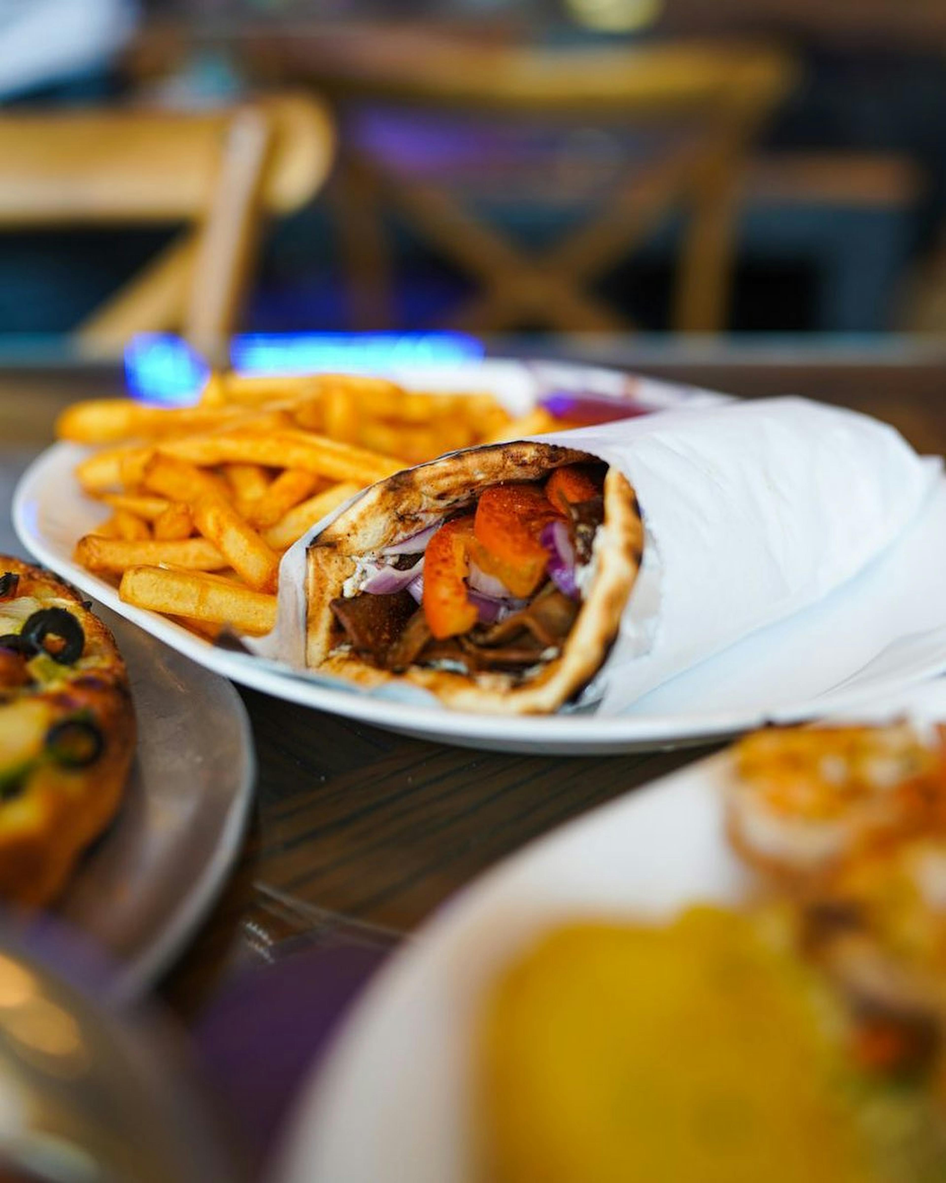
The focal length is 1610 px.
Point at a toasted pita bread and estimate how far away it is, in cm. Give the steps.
Location: (441, 501)
Opposite edges: (309, 569), (633, 579)
Span in the image = √((633 − 309)² + (579 − 569)²) = 324 px
True span ≈ 7.8 cm
Distance = focal length × true span ÷ span in the image = 1610 × 7.8 ÷ 324 = 38.8 cm
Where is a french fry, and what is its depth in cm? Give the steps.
Location: (286, 454)
Opposite edges: (161, 445), (402, 466)
Span in the image = √((402 − 161)² + (466 − 445)²) = 242 px
True span ≈ 6.7 cm
Distance = focal length × true span ÷ span in the image = 1610 × 6.7 ÷ 242 = 44.6 cm
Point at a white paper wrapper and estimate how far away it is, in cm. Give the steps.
Location: (720, 525)
Opposite edges: (261, 653), (938, 464)
Span in the image = √((938 − 261)² + (653 − 464)²) = 703 px
True span ≈ 17.1 cm
Distance = focal length × true span ÷ span in the image = 1610 × 17.1 ÷ 703 = 39.2 cm
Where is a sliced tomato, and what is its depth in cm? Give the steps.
Location: (448, 580)
Opposite edges: (444, 639), (454, 518)
Span in the image = √((454 − 444)² + (639 − 518)²) = 121 px
True span ≈ 2.9 cm
Distance = focal length × true span ÷ span in the image = 1610 × 2.9 ÷ 121 = 38.6 cm
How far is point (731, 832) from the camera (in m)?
0.286
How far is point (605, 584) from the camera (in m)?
0.363
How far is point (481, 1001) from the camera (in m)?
0.260
